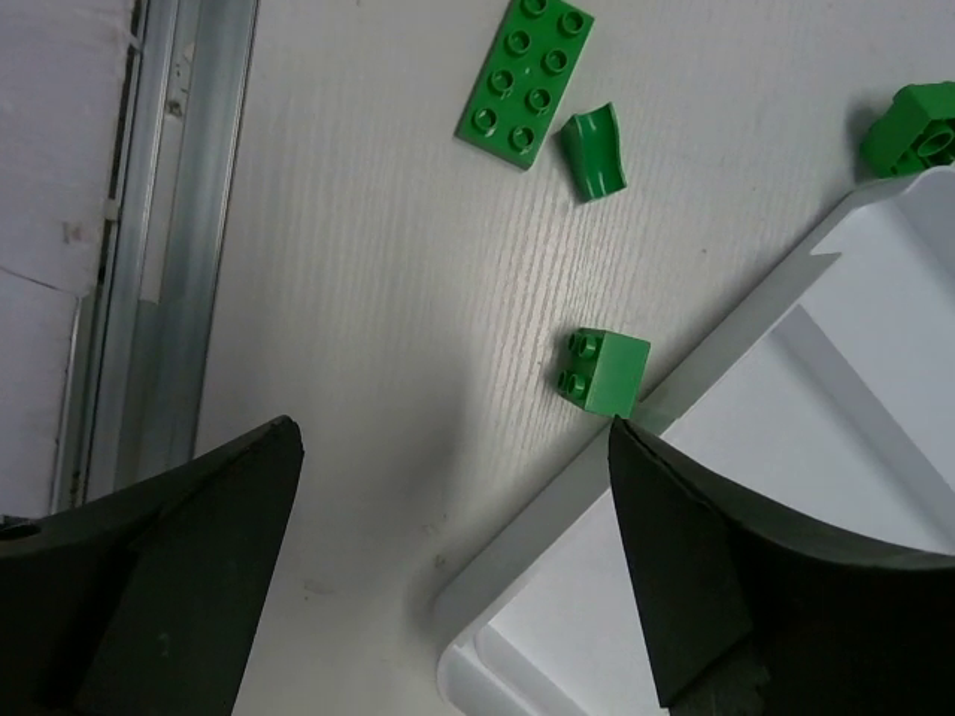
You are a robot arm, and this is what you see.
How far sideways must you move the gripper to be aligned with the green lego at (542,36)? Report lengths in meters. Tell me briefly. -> 0.030m to the right to line up with the green lego at (542,36).
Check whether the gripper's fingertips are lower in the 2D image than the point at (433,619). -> No.
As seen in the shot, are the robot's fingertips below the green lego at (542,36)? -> Yes.
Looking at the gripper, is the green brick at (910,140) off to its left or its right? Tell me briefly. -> Right!
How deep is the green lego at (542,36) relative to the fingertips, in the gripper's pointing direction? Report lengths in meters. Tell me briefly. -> 0.160m.
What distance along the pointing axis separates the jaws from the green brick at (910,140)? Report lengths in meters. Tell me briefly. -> 0.135m.
